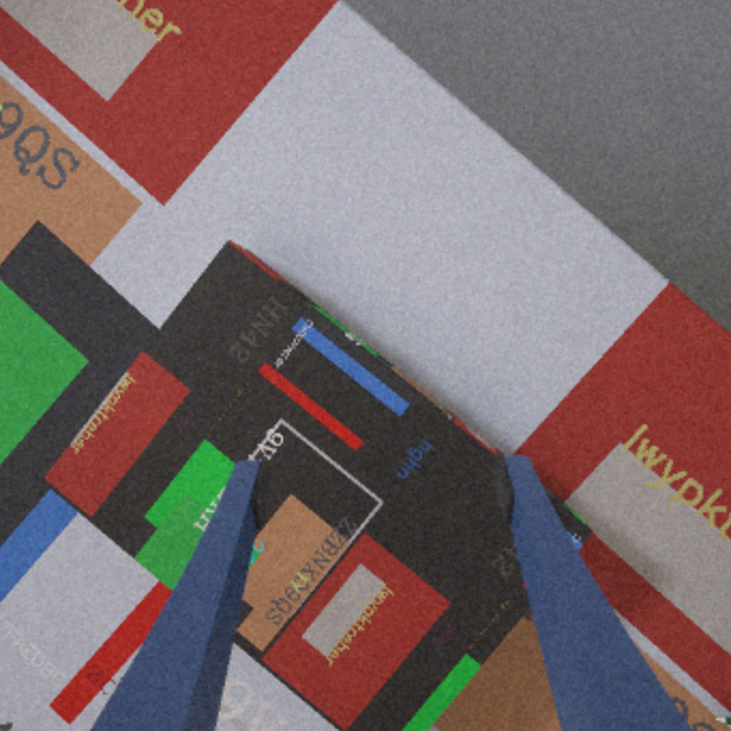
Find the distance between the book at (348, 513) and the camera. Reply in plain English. Approximately 252 millimeters.
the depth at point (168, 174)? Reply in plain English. I'd estimate 285 millimeters.
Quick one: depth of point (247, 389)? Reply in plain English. I'd estimate 254 millimeters.
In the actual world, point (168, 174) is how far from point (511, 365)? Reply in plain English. ~184 millimeters
